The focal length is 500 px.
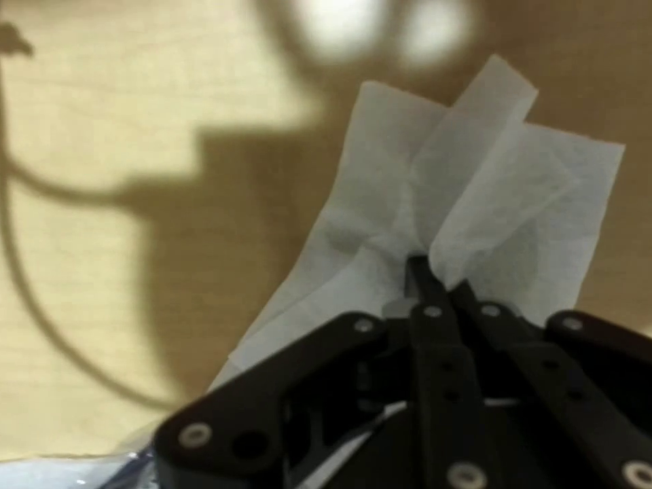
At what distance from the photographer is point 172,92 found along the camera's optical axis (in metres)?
0.162

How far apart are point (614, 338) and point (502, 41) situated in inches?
3.57

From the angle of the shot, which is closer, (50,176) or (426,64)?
(426,64)

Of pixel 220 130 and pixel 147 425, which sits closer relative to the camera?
pixel 220 130

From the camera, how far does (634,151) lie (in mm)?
155

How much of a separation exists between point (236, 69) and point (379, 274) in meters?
0.082

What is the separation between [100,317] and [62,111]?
0.076 meters

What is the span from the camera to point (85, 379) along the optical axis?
0.204 meters

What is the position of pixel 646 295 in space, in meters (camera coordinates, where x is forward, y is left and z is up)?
(0.171, -0.113, -0.018)

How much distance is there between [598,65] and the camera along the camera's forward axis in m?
0.147

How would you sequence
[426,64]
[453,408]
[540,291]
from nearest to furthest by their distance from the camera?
[453,408] → [426,64] → [540,291]

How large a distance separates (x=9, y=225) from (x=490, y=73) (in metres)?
0.173

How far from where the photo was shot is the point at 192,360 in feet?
0.645

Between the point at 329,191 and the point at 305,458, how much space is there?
9.0 cm

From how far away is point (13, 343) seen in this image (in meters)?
0.202

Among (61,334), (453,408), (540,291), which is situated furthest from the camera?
(61,334)

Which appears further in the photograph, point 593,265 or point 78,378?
point 78,378

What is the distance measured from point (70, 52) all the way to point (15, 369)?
129mm

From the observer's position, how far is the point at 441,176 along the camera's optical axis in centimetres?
16.4

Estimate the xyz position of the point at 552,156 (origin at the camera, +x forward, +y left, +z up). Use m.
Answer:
(0.159, -0.074, 0.029)

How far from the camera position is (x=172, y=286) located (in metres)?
0.186

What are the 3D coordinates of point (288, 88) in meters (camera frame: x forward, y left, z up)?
(0.158, 0.012, 0.049)

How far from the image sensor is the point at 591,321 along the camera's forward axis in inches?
4.63
